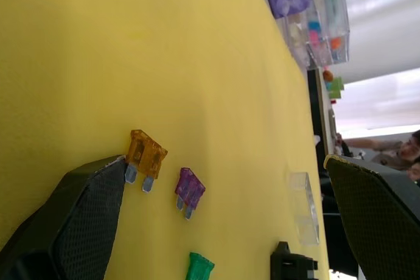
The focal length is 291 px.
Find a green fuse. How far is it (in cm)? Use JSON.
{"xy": [200, 270], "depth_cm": 13.3}
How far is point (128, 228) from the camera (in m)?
0.10
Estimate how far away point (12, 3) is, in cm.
7.3
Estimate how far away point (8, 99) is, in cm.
6.9
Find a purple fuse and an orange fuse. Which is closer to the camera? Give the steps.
Purple fuse: pixel (189, 188), depth ≈ 13.3 cm
Orange fuse: pixel (145, 156), depth ≈ 10.9 cm
Depths: 10.9 < 13.3
Closer: orange fuse
